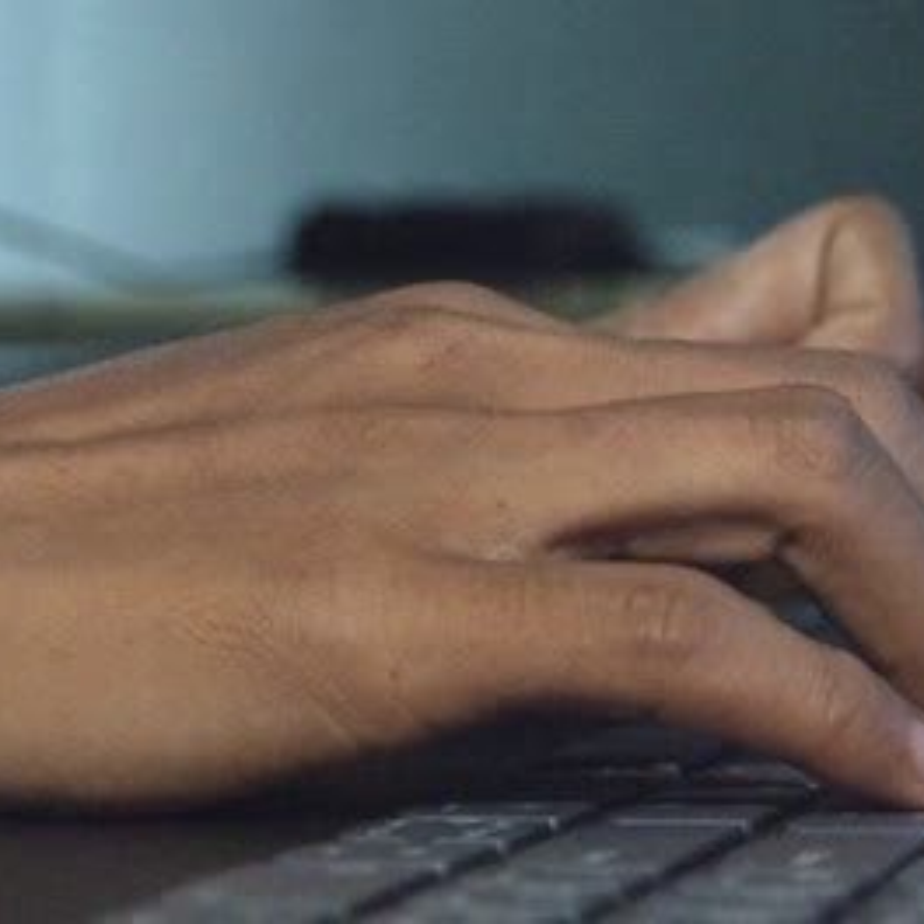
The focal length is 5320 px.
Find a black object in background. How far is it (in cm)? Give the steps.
Position in the image: (467, 243)
Opposite edges: (295, 243), (638, 243)
Size in the image = 638 − 295 = 343 px
True size ≈ 10.0 cm
Distance from the camera = focal length × true size / size in the image = 5320 × 10.0 / 343 = 155.1 cm
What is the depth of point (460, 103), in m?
1.56
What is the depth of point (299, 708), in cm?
90.3
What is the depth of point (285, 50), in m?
1.57
